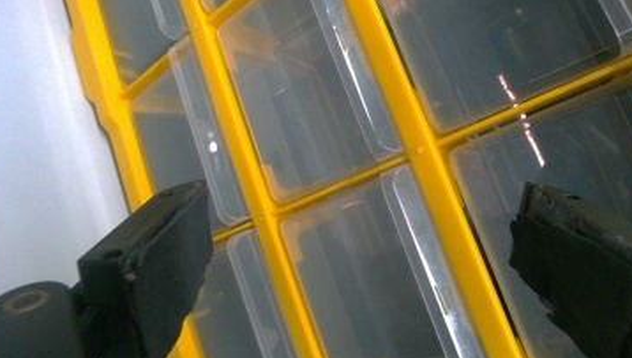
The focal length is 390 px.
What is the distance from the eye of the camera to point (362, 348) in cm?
19.1

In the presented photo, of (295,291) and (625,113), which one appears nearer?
(625,113)

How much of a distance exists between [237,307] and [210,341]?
37mm

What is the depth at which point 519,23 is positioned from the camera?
149mm

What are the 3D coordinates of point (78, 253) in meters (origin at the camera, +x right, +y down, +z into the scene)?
(-0.147, 0.046, 0.238)

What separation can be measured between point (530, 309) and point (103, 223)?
0.830 ft

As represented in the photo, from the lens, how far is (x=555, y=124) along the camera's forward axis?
0.146m

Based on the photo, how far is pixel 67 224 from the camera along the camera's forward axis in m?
0.239

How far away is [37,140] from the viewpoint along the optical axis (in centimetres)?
24.3

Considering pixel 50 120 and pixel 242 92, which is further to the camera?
pixel 50 120

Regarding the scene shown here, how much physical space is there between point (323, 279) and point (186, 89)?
13.7 cm

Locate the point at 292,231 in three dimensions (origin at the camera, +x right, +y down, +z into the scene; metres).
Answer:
(-0.013, 0.029, 0.208)

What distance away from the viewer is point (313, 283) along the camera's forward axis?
0.203 metres

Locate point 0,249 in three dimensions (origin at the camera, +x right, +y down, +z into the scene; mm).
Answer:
(-170, 38, 208)

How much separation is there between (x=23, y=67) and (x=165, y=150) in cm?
10.5

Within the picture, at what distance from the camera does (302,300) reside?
8.06 inches

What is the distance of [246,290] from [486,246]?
0.407ft

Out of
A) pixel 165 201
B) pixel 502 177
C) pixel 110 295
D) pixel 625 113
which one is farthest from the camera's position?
pixel 502 177

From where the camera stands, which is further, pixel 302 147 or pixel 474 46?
pixel 302 147

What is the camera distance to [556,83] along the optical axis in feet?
0.473

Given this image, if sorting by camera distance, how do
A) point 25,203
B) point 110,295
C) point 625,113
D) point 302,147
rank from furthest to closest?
point 25,203 > point 302,147 > point 625,113 > point 110,295

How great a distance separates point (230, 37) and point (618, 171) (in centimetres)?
19.9

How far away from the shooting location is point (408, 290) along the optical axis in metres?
0.177
